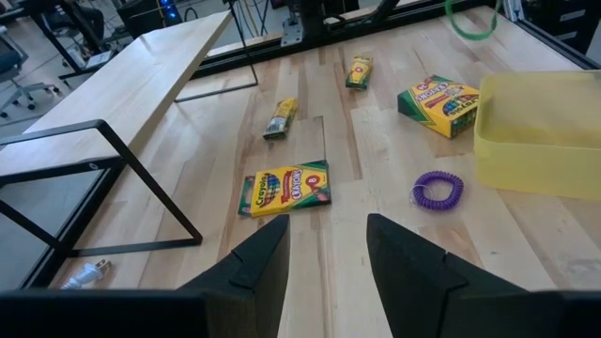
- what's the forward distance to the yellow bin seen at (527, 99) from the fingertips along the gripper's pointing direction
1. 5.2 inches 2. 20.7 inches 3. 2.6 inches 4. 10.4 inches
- 4
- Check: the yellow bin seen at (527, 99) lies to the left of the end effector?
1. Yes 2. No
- 2
